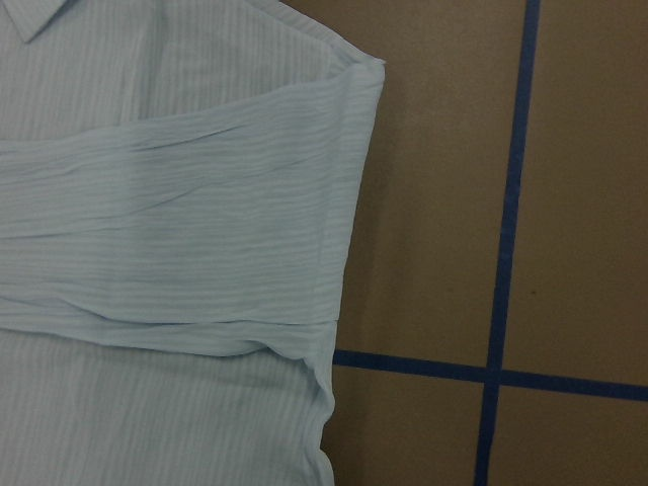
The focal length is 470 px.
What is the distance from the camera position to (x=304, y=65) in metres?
0.31

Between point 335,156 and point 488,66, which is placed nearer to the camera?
point 335,156

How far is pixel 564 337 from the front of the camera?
0.30 metres

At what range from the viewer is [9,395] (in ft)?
0.95

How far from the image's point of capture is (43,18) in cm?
31.1

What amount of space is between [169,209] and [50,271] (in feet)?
0.28

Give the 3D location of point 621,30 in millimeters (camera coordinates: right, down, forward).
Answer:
(206, -147, 324)

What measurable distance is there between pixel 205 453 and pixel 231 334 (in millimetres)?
76

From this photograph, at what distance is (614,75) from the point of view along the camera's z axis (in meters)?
0.32

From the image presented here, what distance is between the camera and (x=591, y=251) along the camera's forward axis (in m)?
0.31

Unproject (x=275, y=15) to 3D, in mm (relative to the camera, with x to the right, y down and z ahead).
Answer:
(-34, -153, 318)

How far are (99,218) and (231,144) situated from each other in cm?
9.7

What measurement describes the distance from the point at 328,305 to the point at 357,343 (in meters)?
0.04

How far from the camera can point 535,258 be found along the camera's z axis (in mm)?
309

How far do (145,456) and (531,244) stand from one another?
0.28m

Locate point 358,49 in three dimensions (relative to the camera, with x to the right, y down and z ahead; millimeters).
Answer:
(23, -131, 319)

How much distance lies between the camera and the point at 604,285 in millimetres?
308

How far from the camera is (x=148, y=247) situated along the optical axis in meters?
0.30

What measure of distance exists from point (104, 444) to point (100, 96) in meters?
0.22

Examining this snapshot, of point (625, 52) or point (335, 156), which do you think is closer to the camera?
point (335, 156)
